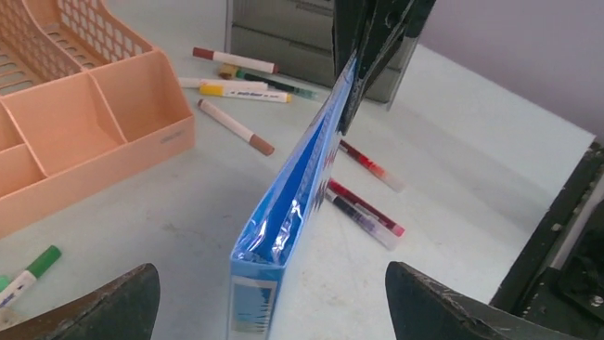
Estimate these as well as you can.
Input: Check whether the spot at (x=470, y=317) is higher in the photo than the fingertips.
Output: No.
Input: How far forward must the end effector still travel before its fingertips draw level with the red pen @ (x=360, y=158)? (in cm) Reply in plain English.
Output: The axial distance from the jaws to the red pen @ (x=360, y=158) is 29.1 centimeters.
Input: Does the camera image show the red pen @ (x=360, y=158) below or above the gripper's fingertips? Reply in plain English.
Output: The red pen @ (x=360, y=158) appears above the gripper's fingertips in the camera image.
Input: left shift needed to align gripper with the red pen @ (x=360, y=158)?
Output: no
